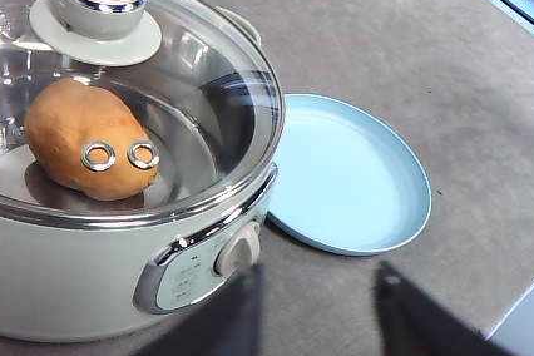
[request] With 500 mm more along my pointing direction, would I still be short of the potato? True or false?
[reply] False.
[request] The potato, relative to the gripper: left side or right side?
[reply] Left.
